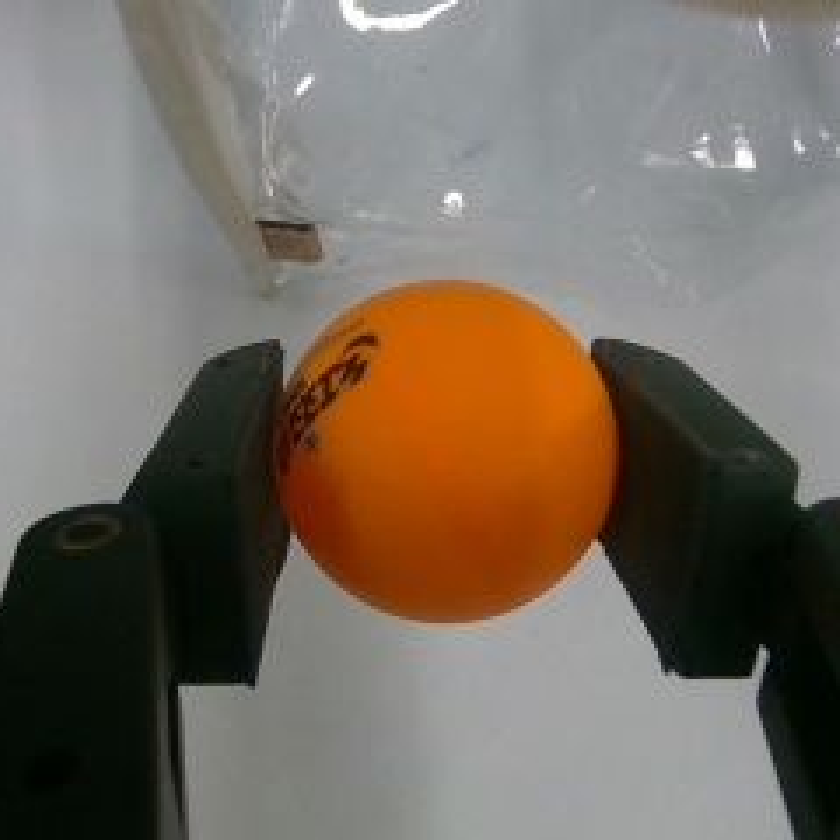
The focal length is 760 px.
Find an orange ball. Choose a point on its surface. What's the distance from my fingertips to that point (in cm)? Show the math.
Where the fingertips would meet: pixel (443, 464), depth ≈ 11.2 cm
Orange ball: pixel (442, 425), depth ≈ 8.2 cm
Forward = object depth - fingertip depth = 8.2 - 11.2 = -3.0 cm
Right of the fingertips ≈ -0.2 cm
Down from the fingertips ≈ -0.6 cm
Total distance = sqrt(forward^2 + right^2 + down^2) = sqrt((-3.0)^2 + (-0.2)^2 + (-0.6)^2) = 3.1 cm
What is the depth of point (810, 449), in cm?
26.2
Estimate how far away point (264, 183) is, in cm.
28.3
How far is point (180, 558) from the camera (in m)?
0.076
